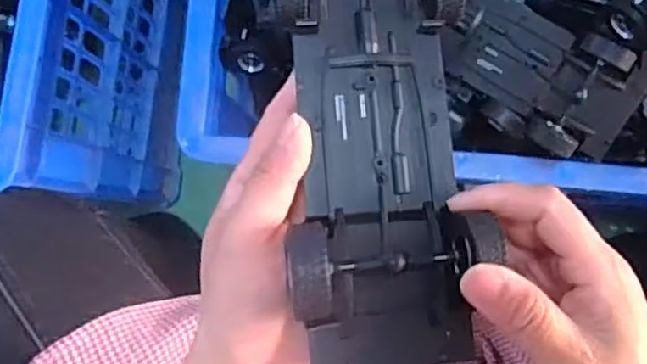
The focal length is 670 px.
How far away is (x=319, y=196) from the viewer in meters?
0.288

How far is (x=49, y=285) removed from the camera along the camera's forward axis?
52.4 centimetres

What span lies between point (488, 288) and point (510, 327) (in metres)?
0.018

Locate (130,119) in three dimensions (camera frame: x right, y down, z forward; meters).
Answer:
(-0.223, -0.074, 0.795)

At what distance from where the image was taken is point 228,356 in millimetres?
283

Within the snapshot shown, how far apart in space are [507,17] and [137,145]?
20.28 inches

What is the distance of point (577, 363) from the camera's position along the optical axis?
0.254 m

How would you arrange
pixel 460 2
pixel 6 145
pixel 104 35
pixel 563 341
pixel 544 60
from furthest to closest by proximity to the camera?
pixel 104 35 > pixel 6 145 > pixel 544 60 > pixel 460 2 > pixel 563 341

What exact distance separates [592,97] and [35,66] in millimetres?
452

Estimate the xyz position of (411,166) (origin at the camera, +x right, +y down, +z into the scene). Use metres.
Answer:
(0.040, -0.007, 0.295)

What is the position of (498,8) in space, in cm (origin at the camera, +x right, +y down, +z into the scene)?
(12.7, -12.6, 46.9)

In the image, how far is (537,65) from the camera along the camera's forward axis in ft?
1.557

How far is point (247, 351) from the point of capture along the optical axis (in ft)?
0.927

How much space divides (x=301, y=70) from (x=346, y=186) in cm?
5.6

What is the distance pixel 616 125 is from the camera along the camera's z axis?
48.3cm

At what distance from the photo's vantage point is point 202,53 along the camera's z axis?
549 mm

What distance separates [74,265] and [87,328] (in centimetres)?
5.7

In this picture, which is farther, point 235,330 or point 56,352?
point 56,352

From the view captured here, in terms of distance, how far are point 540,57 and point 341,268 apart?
0.922 feet

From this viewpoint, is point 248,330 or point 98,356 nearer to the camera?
point 248,330

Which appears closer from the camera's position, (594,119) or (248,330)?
(248,330)

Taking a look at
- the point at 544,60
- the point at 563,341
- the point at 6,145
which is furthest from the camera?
the point at 6,145

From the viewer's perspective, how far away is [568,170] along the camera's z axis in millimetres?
510
